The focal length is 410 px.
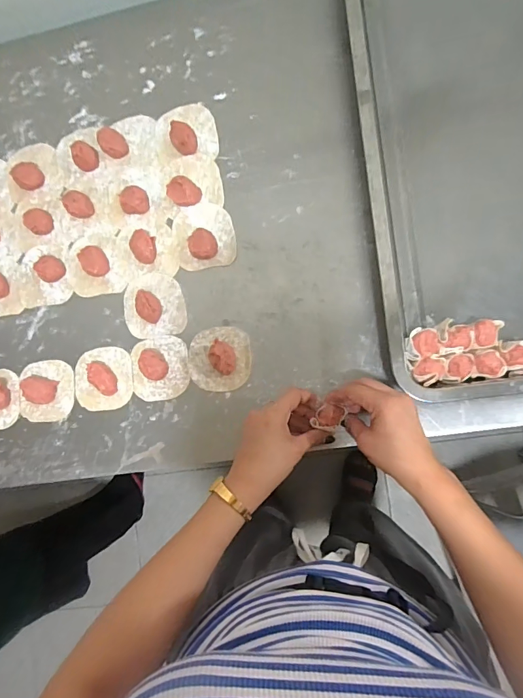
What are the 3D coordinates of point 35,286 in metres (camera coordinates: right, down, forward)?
(-0.296, -0.078, 0.546)

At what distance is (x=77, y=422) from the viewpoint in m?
0.51

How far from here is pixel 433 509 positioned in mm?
355

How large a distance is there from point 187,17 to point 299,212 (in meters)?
0.30

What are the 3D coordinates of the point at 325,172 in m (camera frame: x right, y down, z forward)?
(0.076, -0.205, 0.536)

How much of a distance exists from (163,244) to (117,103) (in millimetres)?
205

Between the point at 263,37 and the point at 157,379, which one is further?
the point at 263,37

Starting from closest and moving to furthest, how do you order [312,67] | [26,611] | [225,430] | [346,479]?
[225,430] < [312,67] < [26,611] < [346,479]

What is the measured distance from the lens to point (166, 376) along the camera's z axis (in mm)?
508

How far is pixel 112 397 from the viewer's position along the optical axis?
0.51 meters

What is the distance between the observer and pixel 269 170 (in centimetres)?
54.6

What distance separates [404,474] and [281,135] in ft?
1.41

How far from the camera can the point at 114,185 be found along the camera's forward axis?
0.56 metres

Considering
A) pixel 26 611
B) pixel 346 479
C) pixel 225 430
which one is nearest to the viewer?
pixel 225 430

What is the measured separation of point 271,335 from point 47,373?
293 mm

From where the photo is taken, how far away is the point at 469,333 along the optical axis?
44.6cm

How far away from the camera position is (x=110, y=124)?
0.58 m

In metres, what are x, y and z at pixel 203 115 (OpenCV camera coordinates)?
(-0.075, -0.288, 0.569)

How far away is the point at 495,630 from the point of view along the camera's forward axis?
302 mm

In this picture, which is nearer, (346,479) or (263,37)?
(263,37)

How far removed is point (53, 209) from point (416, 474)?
0.54 meters

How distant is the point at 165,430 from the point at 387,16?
1.848 feet

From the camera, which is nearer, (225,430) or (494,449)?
(225,430)
